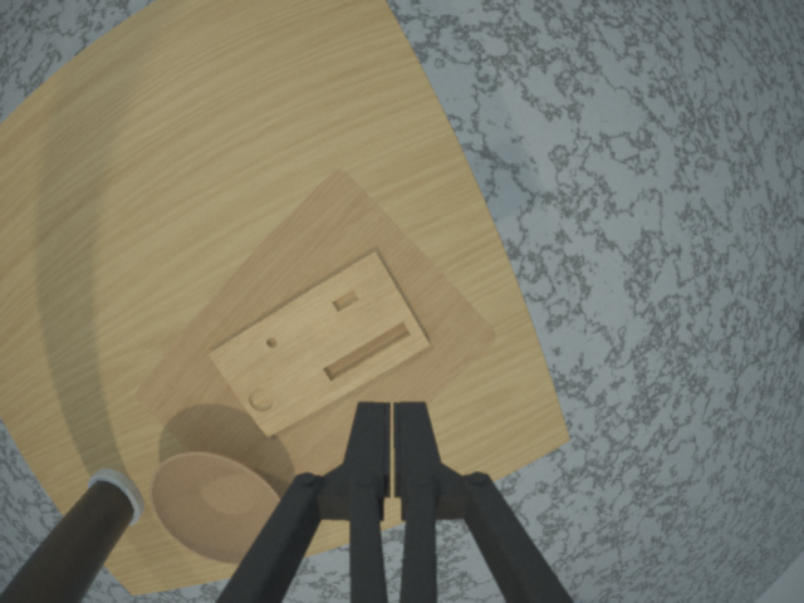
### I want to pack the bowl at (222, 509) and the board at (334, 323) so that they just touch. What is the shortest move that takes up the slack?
Approx. 4.2 centimetres.

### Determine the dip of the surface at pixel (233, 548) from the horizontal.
Approx. 51 deg.

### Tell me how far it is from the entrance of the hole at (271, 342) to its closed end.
Approx. 0.7 centimetres.

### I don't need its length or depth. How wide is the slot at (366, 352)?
Approx. 1.7 centimetres.

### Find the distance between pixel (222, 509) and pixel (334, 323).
Approx. 30.2 centimetres.

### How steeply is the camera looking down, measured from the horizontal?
Approx. 79 deg.

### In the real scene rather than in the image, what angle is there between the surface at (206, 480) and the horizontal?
Approx. 1 deg.

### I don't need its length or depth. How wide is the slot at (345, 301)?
Approx. 1.2 centimetres.

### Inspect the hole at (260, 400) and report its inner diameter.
Approx. 2.9 centimetres.

